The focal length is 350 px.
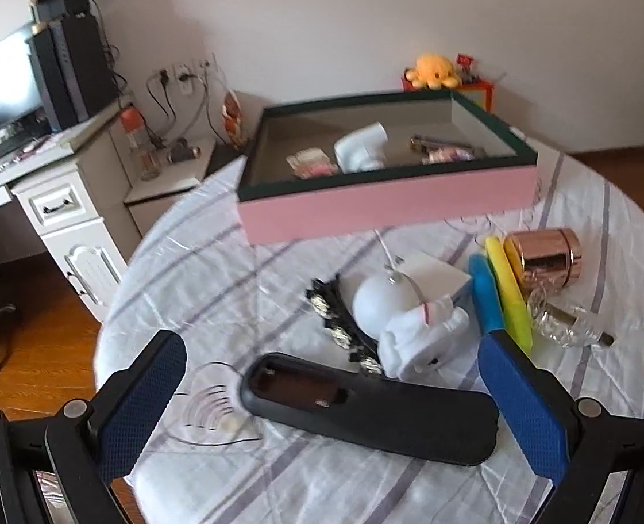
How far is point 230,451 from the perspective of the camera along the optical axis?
7.03 inches

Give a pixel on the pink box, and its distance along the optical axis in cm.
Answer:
(389, 203), 29.9 cm

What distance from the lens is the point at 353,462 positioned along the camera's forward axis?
0.547 ft

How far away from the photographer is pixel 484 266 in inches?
9.32

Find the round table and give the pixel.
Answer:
[315,502]

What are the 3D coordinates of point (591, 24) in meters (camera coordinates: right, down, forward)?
(1.410, -1.193, 1.113)

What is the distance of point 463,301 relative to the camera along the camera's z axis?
0.772ft

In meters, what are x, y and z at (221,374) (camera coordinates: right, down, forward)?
(-0.066, 0.075, 0.219)

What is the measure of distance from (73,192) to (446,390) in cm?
106.9

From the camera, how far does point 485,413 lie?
0.165 meters

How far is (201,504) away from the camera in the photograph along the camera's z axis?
0.504ft

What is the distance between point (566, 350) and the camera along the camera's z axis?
18.9 centimetres

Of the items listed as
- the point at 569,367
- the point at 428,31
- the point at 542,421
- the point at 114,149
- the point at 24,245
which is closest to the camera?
the point at 542,421

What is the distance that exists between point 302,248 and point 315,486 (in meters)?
0.198

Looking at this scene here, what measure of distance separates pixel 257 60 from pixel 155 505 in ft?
4.497

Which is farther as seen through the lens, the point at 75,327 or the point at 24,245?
the point at 24,245

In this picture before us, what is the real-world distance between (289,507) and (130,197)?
1181 millimetres

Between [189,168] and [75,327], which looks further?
[75,327]

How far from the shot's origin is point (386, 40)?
3.873ft

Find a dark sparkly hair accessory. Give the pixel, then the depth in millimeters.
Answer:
(338, 318), 234 millimeters
